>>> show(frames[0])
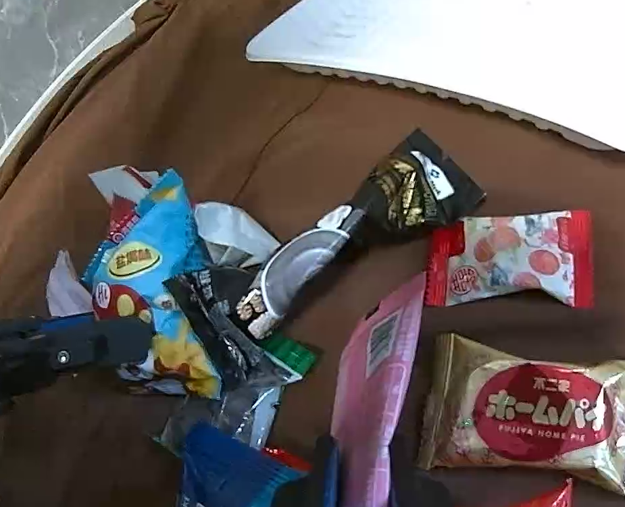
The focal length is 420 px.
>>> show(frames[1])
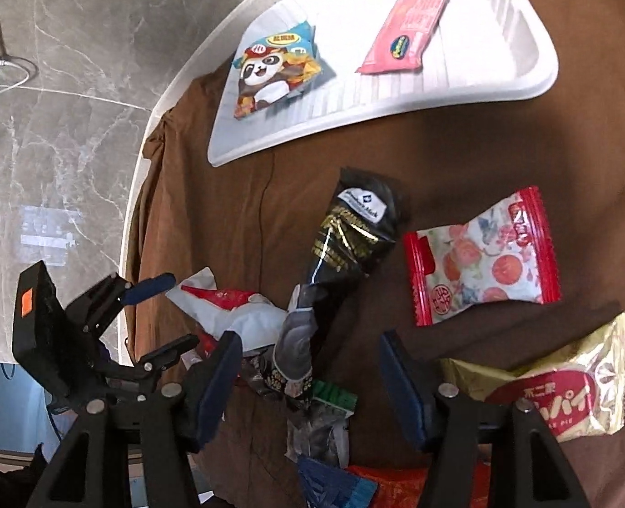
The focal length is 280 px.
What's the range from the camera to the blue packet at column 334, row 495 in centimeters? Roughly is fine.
Close to 11cm.
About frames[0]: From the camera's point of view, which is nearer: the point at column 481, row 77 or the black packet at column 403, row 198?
The black packet at column 403, row 198.
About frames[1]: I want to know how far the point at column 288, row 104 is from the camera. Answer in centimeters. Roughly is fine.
Somewhere near 21cm.
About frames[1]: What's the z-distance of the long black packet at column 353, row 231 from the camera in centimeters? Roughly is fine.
It's 12cm away.
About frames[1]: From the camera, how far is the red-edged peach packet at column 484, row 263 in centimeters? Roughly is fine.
About 9cm.
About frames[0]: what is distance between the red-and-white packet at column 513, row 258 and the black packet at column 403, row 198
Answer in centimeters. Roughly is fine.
Around 5cm.
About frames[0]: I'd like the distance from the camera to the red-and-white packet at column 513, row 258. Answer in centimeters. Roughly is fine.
Somewhere near 14cm.
